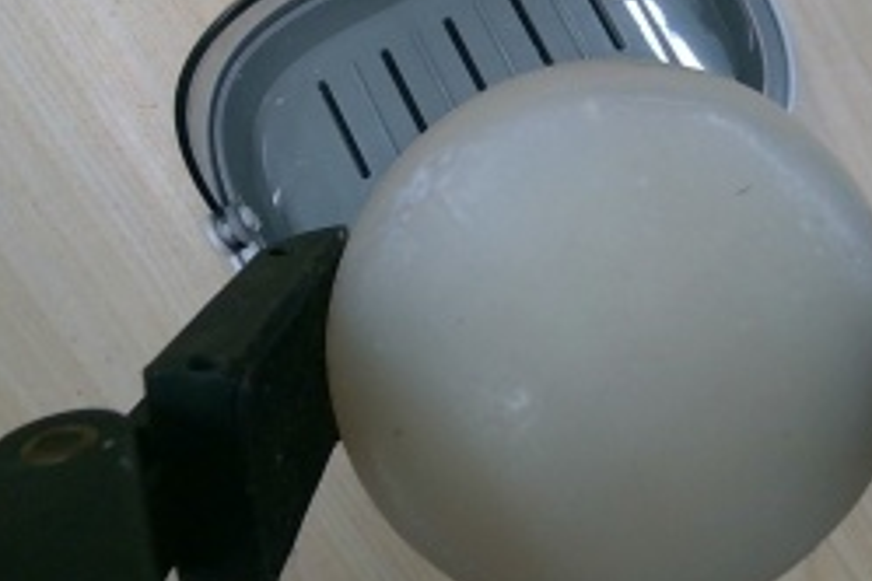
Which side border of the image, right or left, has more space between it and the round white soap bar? left
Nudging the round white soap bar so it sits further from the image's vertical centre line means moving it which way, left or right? right
